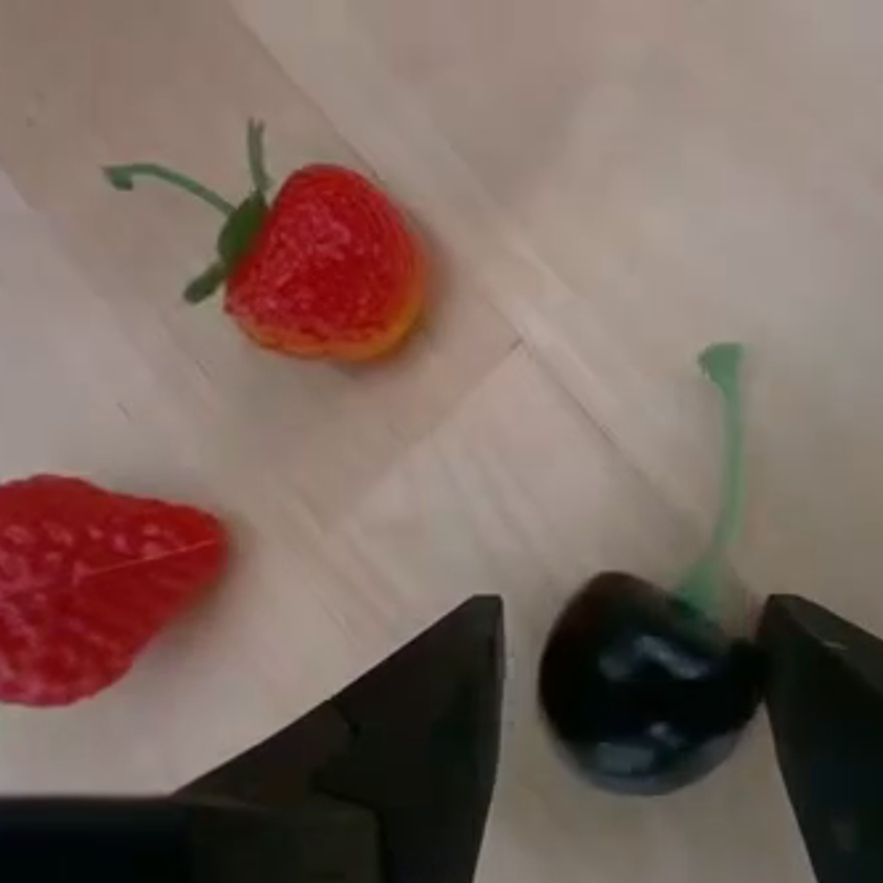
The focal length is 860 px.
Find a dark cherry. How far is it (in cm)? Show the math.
Location: (648, 677)
Opposite edges: (550, 636), (731, 748)
Size in pixels = √((731 - 550)² + (748 - 636)²) = 213 px
True size ≈ 2.4 cm
Depth = focal length · true size / size in pixels = 860 · 2.4 / 213 = 9.7 cm
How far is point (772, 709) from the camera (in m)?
0.100
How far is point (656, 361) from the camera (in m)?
0.108
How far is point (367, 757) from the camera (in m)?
0.064
